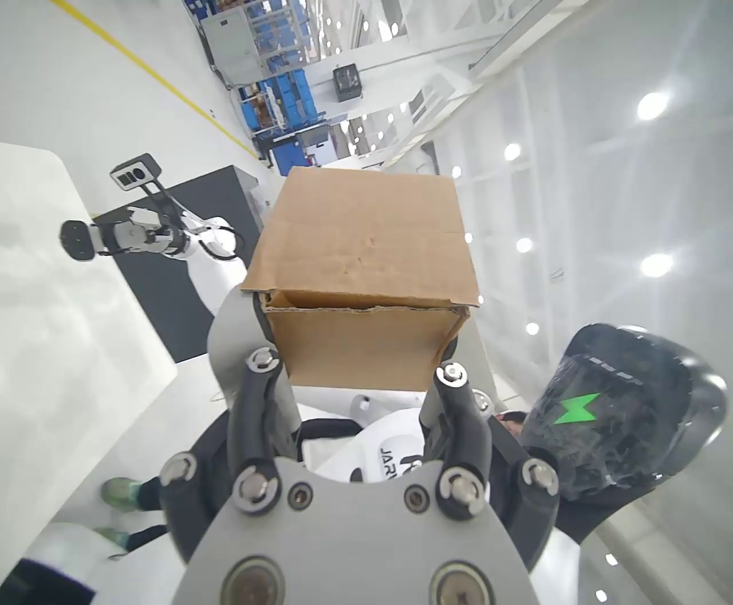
- the spot at pixel x=229, y=61 depth (from camera) (meters): 4.76
- closest between the spot at pixel x=115, y=374 and the spot at pixel x=323, y=124: spot at pixel x=115, y=374
- spatial distance the spot at pixel x=323, y=124 to the spot at pixel x=299, y=146 (meters): 0.86
- range to the spot at pixel x=299, y=146 (meters): 7.44
- the spot at pixel x=612, y=267 observed depth (meters): 5.98
- spatial distance the spot at pixel x=229, y=61 to the spot at pixel x=109, y=61 (meters): 4.04
